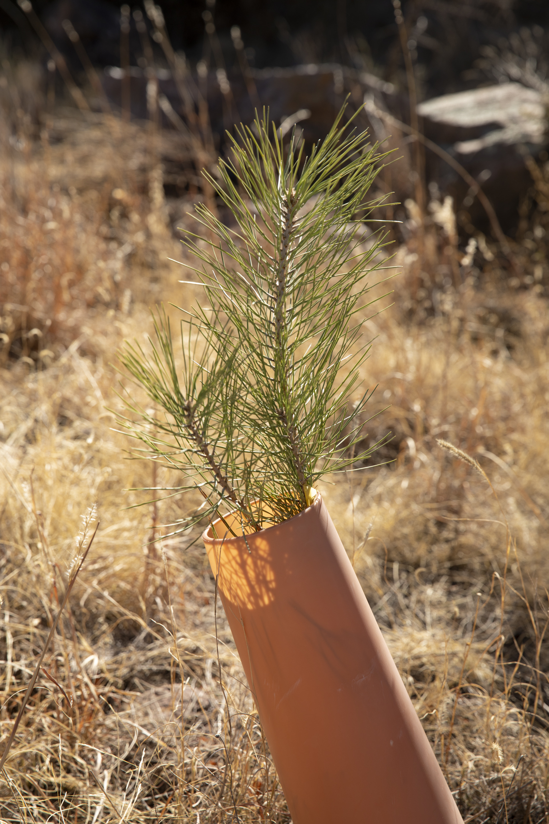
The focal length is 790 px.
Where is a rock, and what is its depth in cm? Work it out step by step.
Position in the image: (486, 144)
Endpoints: (483, 227), (490, 87)
Span in pixels = sqrt((490 - 483)^2 + (227 - 87)^2) = 140 px
Physical span ≈ 49.2 cm
Depth = focal length * physical span / span in pixels = 790 * 49.2 / 140 = 277.6 cm
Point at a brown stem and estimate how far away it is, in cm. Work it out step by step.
Position in the image: (279, 332)
Endpoints: (284, 198), (304, 493)
Span in pixels = sqrt((304 - 284)^2 + (493 - 198)^2) = 296 px
Physical span ≈ 21.9 cm
Depth = focal length * physical span / span in pixels = 790 * 21.9 / 296 = 58.4 cm
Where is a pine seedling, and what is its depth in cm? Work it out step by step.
Position in the image: (270, 330)
Endpoints: (227, 512), (342, 109)
Span in pixels = sqrt((342 - 227)^2 + (512 - 109)^2) = 419 px
Physical span ≈ 31.8 cm
Depth = focal length * physical span / span in pixels = 790 * 31.8 / 419 = 60.0 cm
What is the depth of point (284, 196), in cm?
56.5
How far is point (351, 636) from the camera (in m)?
0.592
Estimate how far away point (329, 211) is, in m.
0.580
